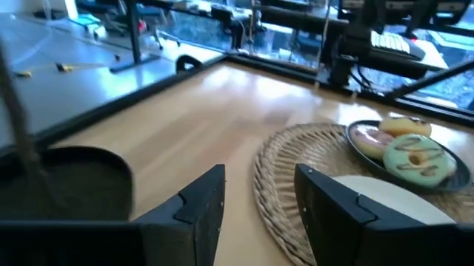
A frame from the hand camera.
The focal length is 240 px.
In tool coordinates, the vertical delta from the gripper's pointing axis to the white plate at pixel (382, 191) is 133 millimeters down.
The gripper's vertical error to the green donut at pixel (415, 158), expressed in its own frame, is 102 millimeters down.
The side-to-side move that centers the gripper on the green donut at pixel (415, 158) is 259 millimeters right.
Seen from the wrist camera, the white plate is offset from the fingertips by 190 millimeters right.
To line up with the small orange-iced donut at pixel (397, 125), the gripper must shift right.
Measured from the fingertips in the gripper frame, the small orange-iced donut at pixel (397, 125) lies 272 millimeters right, 74 millimeters down and 311 millimeters forward.
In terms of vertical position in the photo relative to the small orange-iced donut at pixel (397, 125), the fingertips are further down.
